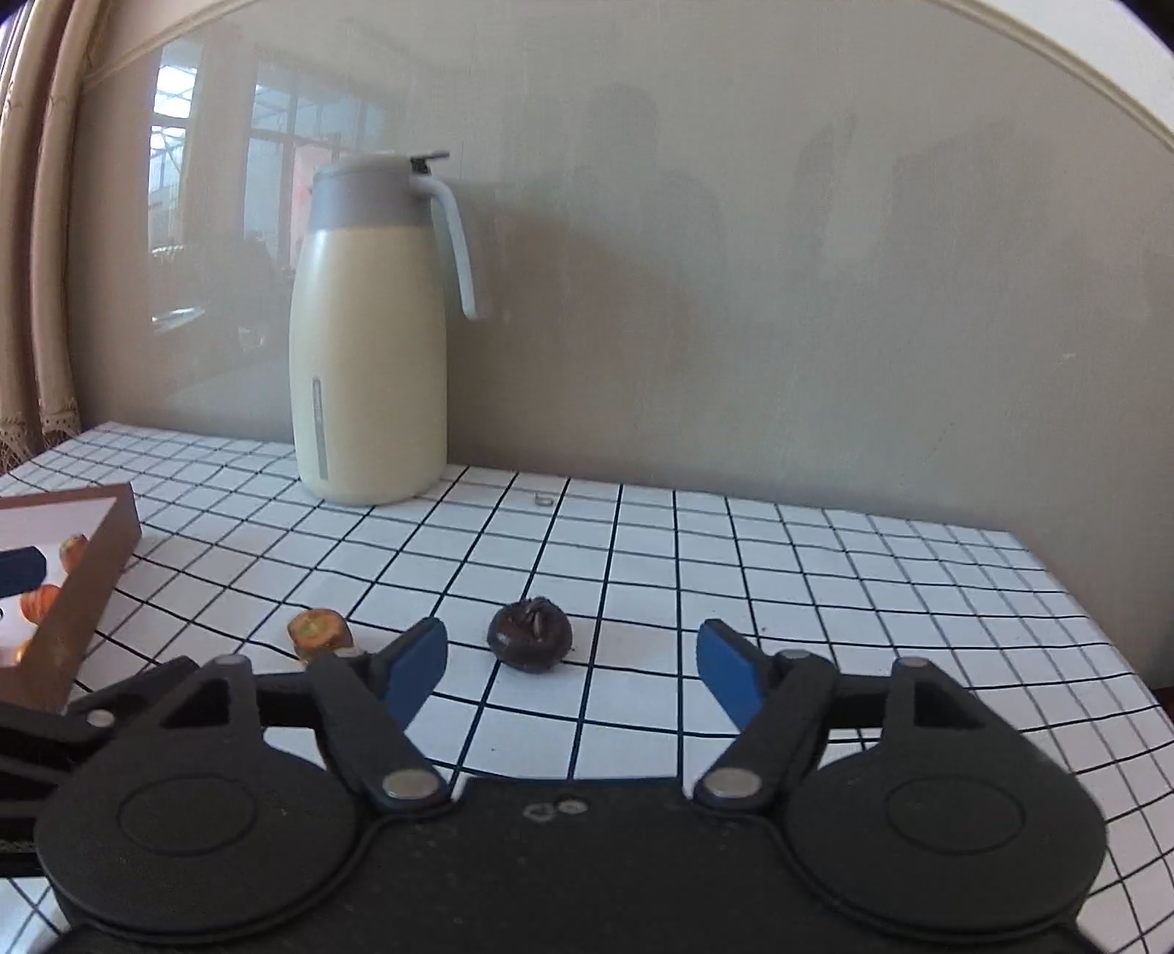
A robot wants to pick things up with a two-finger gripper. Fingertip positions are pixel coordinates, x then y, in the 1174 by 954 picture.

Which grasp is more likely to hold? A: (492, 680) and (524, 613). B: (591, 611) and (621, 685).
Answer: A

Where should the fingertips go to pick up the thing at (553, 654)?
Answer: [[448, 642], [607, 666]]

